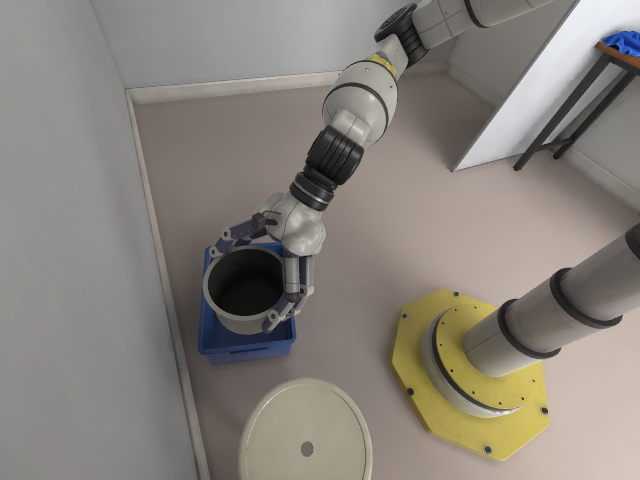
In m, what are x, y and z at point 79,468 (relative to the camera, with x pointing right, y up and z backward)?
(-0.254, -0.242, -0.314)

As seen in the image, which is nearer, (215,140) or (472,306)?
(472,306)

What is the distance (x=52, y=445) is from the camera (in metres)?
0.28

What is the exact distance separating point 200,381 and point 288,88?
2080mm

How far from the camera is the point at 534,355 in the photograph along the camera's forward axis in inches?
31.19

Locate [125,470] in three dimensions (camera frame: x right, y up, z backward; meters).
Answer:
(-0.269, -0.318, -0.411)

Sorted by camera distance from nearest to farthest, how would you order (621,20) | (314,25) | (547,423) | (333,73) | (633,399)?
1. (547,423)
2. (633,399)
3. (621,20)
4. (314,25)
5. (333,73)

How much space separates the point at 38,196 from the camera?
1.318 ft

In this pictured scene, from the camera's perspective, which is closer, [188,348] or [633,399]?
[188,348]

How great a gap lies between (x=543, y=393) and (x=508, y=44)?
96.75 inches

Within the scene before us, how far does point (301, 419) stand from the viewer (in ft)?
1.91

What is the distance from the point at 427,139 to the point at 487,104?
92.1cm

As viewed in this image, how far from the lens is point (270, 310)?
57.9cm

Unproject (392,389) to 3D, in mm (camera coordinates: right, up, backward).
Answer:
(258, -532, -1059)

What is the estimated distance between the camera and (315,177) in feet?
1.78

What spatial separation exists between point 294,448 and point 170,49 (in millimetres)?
2135

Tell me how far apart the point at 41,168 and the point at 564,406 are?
1634mm

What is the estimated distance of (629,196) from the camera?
187.6 centimetres

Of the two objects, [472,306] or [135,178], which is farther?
[135,178]

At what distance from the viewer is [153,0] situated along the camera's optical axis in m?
1.58

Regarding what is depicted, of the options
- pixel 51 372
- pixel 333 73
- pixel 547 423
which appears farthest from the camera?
pixel 333 73

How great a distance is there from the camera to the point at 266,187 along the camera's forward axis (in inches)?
62.99

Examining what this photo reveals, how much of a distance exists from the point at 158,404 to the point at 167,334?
333 millimetres
